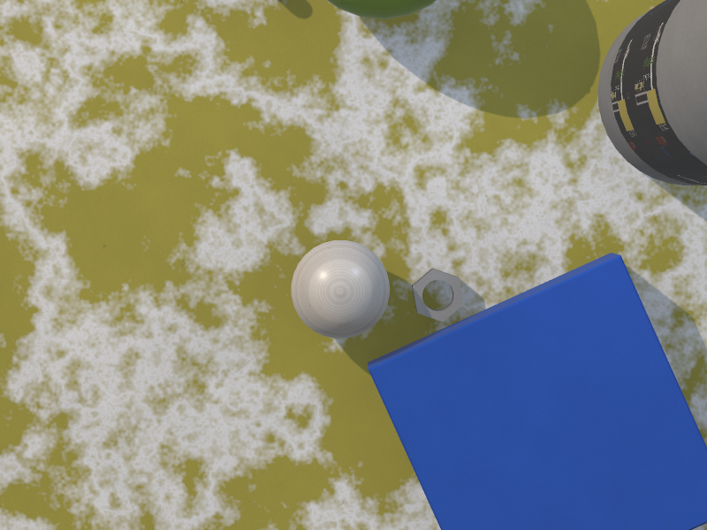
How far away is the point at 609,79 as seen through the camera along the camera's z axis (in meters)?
0.753

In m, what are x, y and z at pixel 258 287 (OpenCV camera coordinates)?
(-0.039, 0.009, 0.790)

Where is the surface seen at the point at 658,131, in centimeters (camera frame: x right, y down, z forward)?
(10.6, -4.7, 66.4)

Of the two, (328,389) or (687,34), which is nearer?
(687,34)

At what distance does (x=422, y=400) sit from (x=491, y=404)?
2.8 centimetres

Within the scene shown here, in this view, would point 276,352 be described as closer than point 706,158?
No

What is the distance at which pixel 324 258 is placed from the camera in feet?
2.479

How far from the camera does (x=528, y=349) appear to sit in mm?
760

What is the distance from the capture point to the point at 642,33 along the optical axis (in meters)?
0.694

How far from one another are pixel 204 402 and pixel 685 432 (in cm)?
19.7

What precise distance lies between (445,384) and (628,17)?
17.0 centimetres

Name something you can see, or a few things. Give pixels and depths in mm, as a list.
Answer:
- ball [340, 289]: 750 mm

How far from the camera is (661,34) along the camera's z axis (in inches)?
25.08

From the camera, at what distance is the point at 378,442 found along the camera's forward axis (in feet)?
2.599

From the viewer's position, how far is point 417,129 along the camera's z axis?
0.787 m

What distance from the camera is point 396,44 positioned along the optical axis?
786 mm

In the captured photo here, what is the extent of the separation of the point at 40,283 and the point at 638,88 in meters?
0.266
